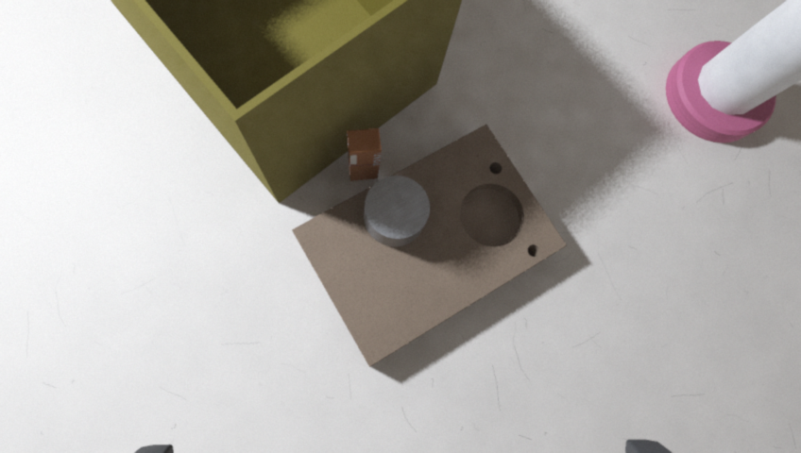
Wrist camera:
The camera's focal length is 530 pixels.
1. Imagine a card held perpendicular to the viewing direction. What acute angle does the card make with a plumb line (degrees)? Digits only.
76
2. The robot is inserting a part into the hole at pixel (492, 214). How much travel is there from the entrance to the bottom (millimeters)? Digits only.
13
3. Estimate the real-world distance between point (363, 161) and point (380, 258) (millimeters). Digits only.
72
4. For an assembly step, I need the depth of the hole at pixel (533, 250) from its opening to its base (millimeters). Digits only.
17
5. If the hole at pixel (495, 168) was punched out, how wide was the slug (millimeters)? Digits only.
10
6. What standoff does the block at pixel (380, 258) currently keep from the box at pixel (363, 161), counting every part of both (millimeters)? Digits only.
9
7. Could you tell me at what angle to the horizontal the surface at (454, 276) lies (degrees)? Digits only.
0
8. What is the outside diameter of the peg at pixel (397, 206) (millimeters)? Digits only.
46
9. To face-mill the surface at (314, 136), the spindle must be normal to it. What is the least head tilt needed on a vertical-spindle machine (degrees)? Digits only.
90
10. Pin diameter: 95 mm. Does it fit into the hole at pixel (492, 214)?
no
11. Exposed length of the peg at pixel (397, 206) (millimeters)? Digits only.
29
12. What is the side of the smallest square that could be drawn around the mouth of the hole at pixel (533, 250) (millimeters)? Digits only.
10
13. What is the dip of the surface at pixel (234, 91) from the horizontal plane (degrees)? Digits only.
0
